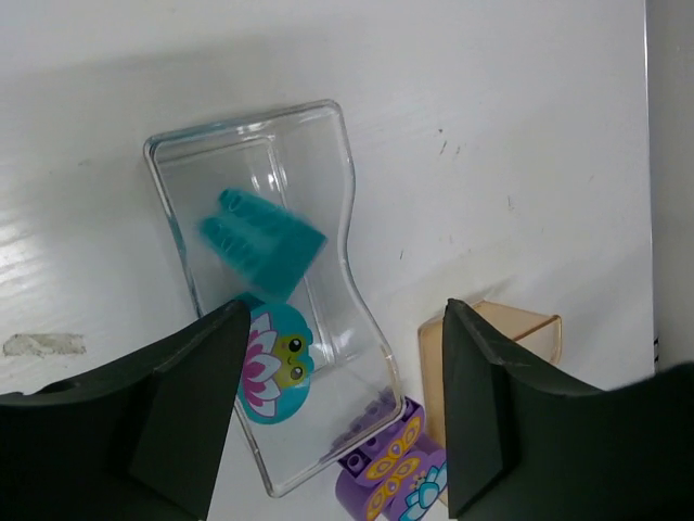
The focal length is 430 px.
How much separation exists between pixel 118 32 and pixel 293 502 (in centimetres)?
27.8

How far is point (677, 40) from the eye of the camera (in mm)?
450

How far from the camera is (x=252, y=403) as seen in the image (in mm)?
209

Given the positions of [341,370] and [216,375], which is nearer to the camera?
[216,375]

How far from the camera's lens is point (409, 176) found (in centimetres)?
28.4

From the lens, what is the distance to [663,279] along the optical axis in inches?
22.07

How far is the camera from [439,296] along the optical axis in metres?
0.32

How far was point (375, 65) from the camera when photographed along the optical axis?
0.26 m

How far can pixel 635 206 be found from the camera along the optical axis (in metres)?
0.46

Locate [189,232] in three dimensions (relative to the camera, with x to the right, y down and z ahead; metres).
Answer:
(-0.079, -0.016, 0.213)

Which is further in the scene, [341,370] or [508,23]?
[508,23]

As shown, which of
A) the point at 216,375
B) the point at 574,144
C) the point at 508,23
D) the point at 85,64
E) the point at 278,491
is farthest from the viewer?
the point at 574,144

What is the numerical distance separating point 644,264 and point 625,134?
0.16 meters

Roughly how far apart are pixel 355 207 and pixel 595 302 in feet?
1.06

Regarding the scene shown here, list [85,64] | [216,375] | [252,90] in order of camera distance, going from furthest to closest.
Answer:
1. [252,90]
2. [85,64]
3. [216,375]

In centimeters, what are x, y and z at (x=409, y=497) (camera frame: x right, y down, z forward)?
(4.2, 15.8, 28.7)

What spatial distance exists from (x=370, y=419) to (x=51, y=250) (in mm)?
210

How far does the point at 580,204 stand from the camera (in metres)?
0.40

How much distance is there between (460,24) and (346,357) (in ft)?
0.78

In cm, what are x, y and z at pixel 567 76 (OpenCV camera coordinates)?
(18.9, -16.1, 36.1)

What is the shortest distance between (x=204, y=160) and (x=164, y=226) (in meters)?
0.04

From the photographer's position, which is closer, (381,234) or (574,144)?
(381,234)

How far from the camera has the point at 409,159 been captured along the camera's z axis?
0.28 metres
